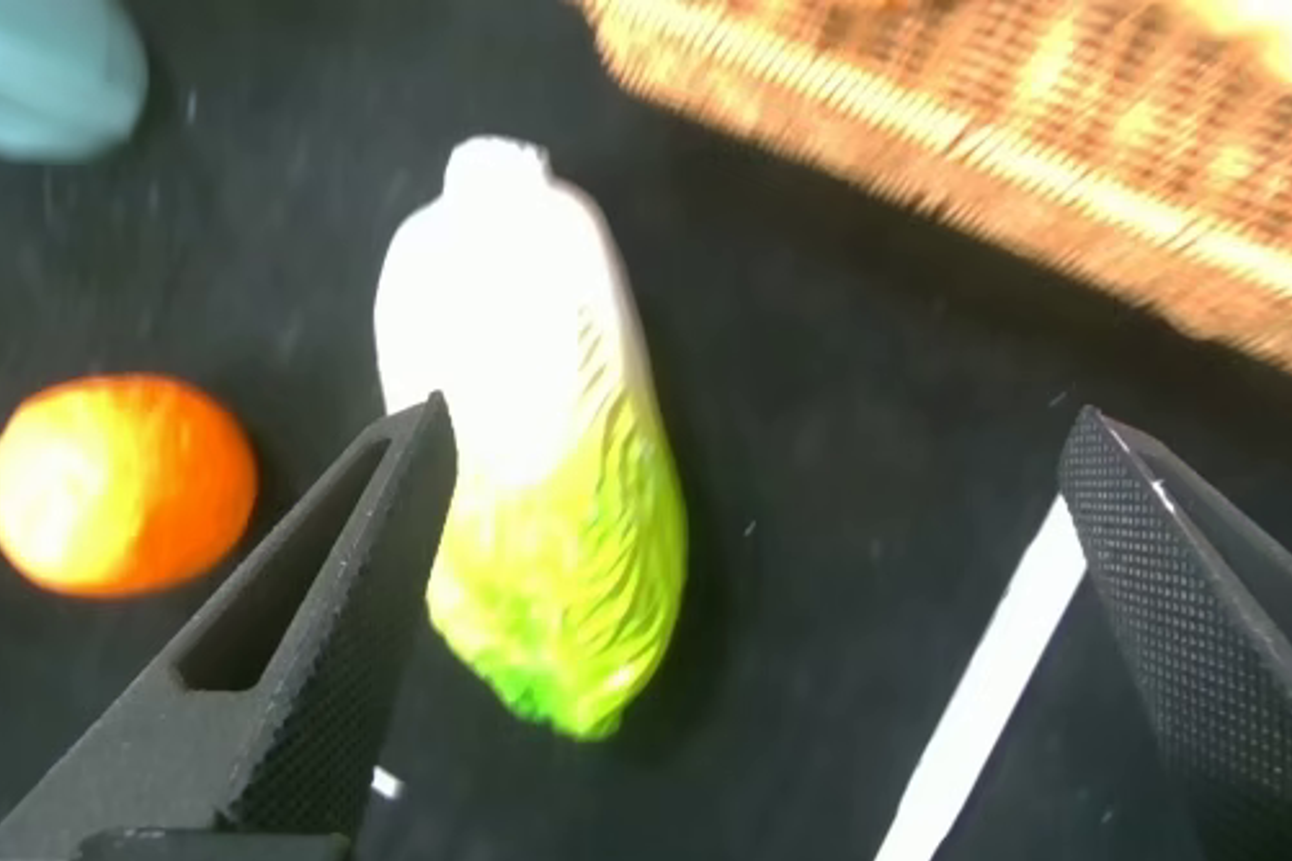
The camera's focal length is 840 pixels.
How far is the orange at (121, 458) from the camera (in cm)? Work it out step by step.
Real size ≈ 7.1 cm
Endpoints: (121, 377), (121, 594)
Size in pixels = 594 - 377 = 217 px
Distance from the camera = focal length * real size / size in pixels = 840 * 7.1 / 217 = 27.5 cm
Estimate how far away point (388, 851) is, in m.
0.31
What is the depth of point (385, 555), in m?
0.10
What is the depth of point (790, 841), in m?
0.28
